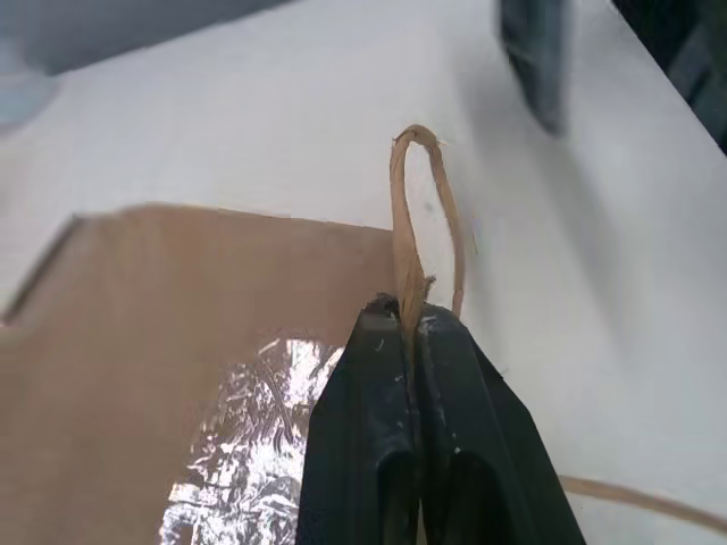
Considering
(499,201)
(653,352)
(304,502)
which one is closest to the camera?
(304,502)

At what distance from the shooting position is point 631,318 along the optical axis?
181 mm

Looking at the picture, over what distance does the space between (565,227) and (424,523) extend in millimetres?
183

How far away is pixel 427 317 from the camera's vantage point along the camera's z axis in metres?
0.08

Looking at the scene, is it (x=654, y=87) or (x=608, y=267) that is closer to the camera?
(x=608, y=267)

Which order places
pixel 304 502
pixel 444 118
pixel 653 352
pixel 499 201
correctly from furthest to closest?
pixel 444 118 > pixel 499 201 > pixel 653 352 > pixel 304 502

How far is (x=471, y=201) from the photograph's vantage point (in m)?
0.24

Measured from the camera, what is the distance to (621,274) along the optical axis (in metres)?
0.19

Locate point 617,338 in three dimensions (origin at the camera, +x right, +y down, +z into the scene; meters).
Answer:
(0.102, 0.025, 0.178)

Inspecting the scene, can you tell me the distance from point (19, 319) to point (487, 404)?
33.7cm

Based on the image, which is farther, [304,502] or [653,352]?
[653,352]

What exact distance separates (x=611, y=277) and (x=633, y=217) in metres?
0.04

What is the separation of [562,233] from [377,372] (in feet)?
0.57

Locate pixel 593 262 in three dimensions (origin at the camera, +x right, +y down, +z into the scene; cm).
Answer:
(10.3, -0.6, 20.0)

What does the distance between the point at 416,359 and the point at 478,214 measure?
173 mm

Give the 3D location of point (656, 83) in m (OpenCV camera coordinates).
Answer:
(0.169, -0.111, 0.255)

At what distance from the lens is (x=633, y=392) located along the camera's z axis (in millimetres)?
166

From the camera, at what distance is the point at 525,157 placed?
0.807ft

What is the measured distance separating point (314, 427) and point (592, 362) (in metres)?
0.15

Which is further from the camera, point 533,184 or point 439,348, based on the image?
point 533,184

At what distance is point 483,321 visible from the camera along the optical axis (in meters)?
0.20

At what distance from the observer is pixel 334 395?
0.07 meters

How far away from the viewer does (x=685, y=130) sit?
0.753ft
